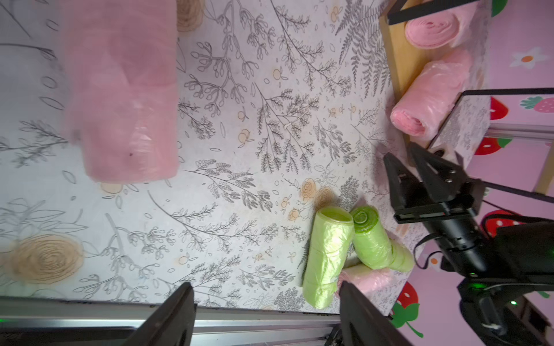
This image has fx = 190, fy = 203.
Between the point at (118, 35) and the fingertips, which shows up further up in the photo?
the point at (118, 35)

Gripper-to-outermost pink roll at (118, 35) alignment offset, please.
left by 0.075 meters, up by 0.105 meters

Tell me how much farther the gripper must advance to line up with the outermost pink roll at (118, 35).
~0.054 meters

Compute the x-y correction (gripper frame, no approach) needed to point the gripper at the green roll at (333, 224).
right by 0.084 meters, down by 0.076 meters

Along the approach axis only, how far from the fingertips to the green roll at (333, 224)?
~0.140 meters

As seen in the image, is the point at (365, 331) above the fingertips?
no

